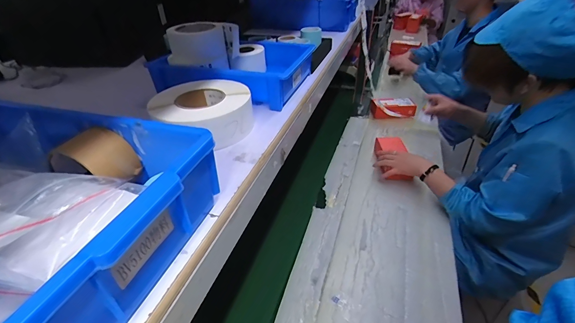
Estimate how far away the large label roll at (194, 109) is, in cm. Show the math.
Opposite edges: (147, 111), (253, 111)
True size ≈ 17.7 cm
Size in the image = 253 − 147 = 106 px
Focal length ≈ 300 px
Distance = focal length × true size / size in the image = 300 × 17.7 / 106 = 50.1 cm
